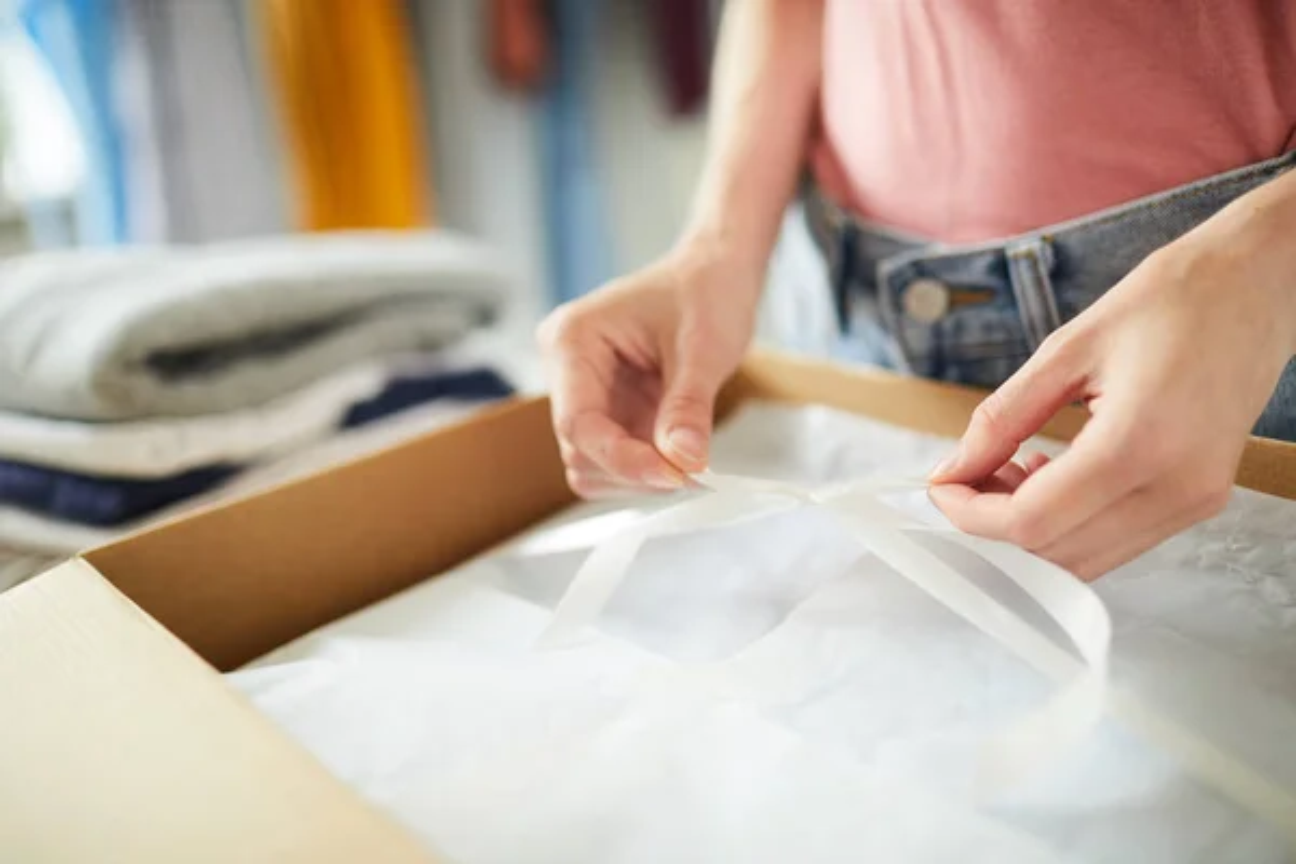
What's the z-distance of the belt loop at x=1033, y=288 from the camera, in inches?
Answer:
In camera coordinates, the belt loop at x=1033, y=288 has a depth of 24.6 in.
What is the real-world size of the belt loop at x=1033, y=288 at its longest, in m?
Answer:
The span of the belt loop at x=1033, y=288 along its longest direction is 0.050 m.
